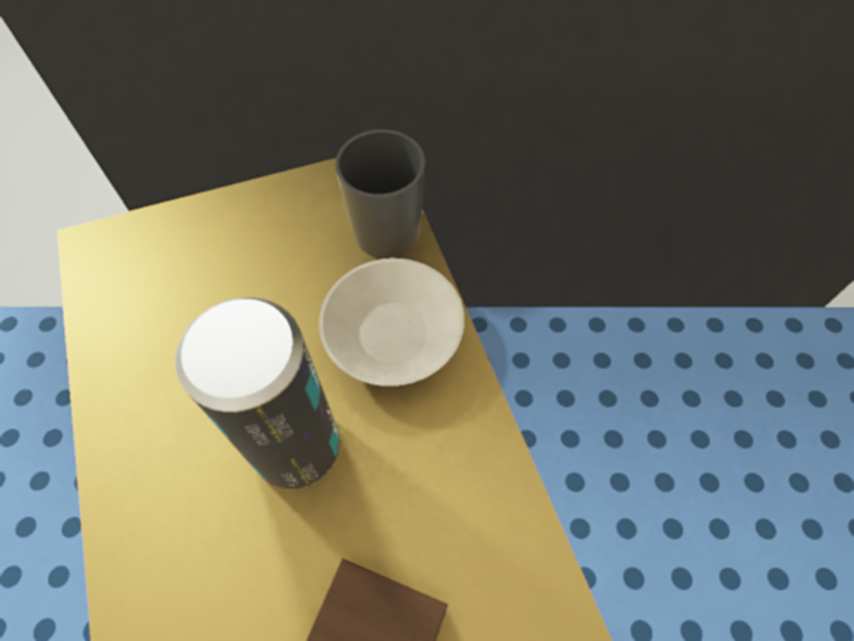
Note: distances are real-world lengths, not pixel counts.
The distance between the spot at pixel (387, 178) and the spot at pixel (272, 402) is 9 in.
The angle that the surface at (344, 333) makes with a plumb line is 50 degrees.
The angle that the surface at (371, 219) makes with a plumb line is 3 degrees.
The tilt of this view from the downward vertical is 29 degrees.
